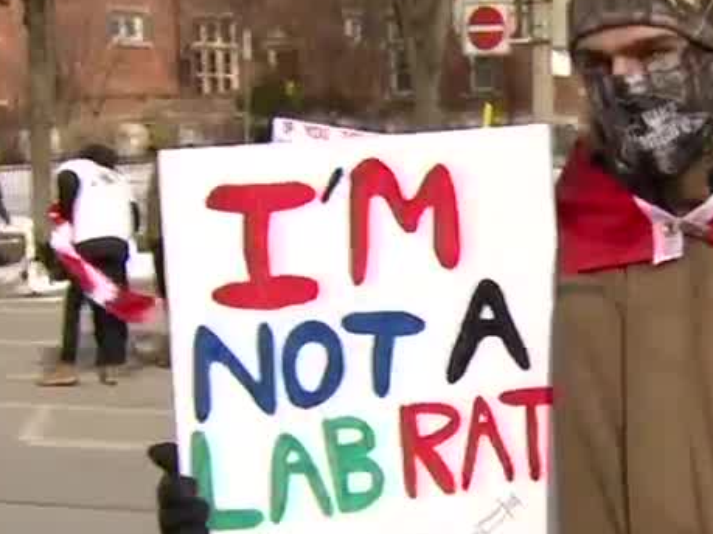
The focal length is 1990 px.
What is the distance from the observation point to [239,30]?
49.5 metres

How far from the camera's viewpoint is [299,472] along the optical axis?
9.43 ft

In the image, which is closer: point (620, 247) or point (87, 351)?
point (620, 247)

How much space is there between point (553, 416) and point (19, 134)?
1918 inches

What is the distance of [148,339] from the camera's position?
57.6ft

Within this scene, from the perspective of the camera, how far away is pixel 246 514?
2.88 metres

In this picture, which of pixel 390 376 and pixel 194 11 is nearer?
pixel 390 376

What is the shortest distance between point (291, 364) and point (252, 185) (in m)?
0.26

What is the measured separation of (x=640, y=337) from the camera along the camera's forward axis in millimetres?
2577

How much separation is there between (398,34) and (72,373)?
28162mm

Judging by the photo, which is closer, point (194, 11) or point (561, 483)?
point (561, 483)

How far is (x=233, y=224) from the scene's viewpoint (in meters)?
2.87

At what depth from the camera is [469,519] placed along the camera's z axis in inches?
111

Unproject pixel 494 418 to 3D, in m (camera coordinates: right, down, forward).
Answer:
(0.19, 0.21, 2.79)

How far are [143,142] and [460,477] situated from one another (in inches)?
1640

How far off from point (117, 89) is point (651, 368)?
172 ft

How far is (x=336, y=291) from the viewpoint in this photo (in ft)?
9.40

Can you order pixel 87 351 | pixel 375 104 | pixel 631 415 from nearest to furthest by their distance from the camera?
pixel 631 415, pixel 87 351, pixel 375 104

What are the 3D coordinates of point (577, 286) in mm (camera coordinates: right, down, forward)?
(296, 26, 2663)

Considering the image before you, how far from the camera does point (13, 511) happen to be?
378 inches

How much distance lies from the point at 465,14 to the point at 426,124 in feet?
36.1

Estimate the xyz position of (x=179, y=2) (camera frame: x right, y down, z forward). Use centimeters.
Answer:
(-471, -712, 5484)

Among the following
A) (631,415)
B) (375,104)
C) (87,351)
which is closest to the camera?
(631,415)
